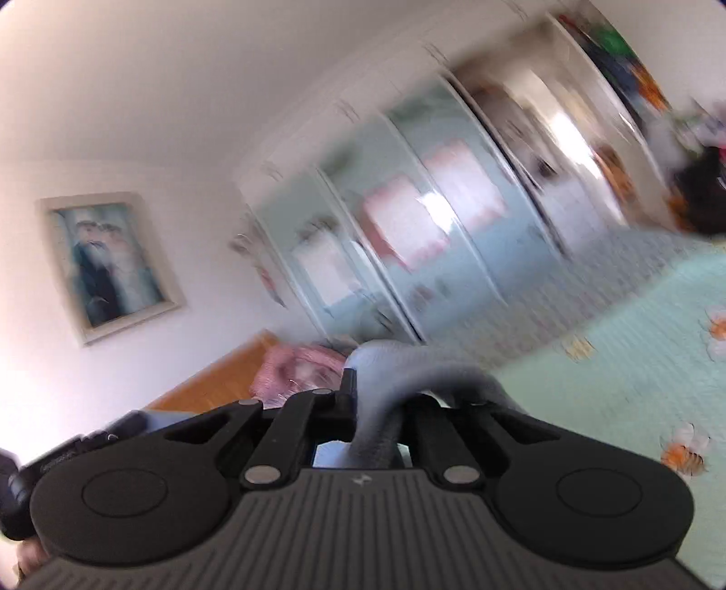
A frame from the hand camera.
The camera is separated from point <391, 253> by 2541 millimetres.
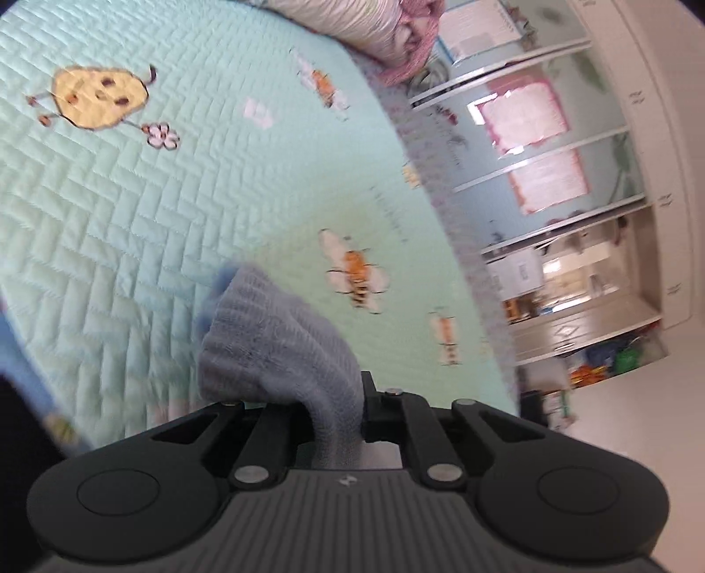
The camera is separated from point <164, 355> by 177 millimetres.
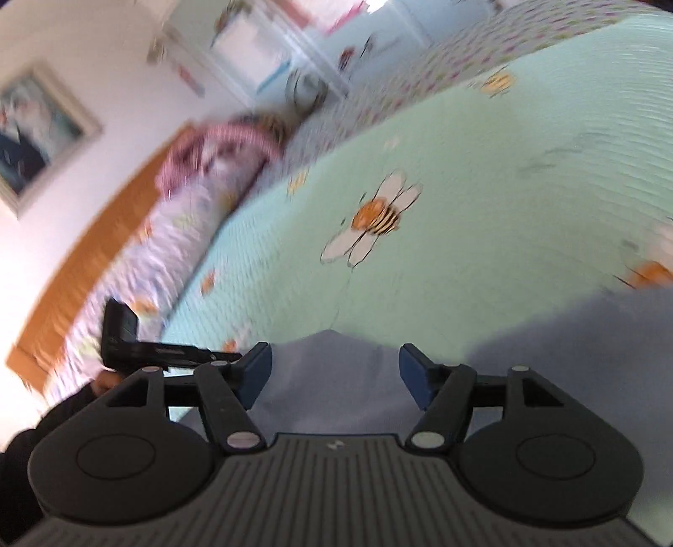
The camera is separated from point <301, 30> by 1677 millimetres.
